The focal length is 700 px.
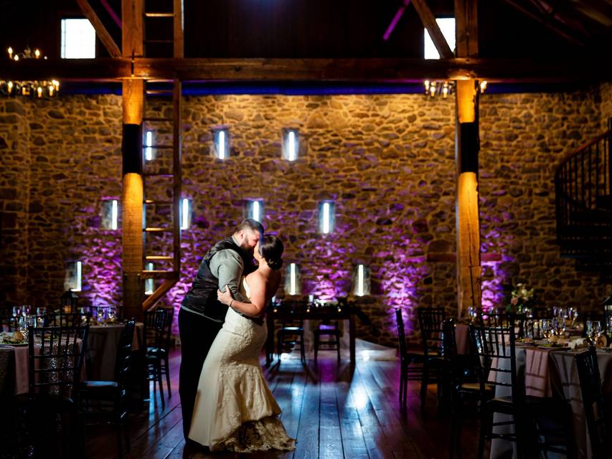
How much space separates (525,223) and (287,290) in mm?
4618

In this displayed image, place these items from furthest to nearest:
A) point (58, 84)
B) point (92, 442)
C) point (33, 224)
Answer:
point (33, 224)
point (58, 84)
point (92, 442)

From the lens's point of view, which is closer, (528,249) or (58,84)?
(58,84)

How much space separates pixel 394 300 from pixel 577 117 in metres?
4.85

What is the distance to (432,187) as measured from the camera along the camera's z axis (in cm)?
1321

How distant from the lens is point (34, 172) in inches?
518

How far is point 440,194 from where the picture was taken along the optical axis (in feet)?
43.3

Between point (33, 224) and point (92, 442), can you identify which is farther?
point (33, 224)

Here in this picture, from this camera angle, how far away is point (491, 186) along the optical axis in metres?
13.3

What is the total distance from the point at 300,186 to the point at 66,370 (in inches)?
353

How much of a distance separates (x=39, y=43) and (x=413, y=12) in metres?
7.07

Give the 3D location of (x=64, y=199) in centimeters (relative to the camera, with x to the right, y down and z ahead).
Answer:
(-455, -56, 1318)

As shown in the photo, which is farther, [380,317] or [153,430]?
[380,317]

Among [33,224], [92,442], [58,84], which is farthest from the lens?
[33,224]

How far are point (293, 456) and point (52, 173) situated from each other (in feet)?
32.2

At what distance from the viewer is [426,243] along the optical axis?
43.2 ft

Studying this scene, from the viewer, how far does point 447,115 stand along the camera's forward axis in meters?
13.3

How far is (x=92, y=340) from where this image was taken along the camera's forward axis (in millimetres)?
6543

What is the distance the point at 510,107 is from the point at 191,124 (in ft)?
19.7

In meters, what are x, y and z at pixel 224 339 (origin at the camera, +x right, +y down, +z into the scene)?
(-0.59, 0.80, 5.09)

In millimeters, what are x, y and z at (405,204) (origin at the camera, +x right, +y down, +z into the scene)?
(1855, -477, 13212)

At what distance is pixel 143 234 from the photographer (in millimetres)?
9108

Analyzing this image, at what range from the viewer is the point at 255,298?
16.6ft
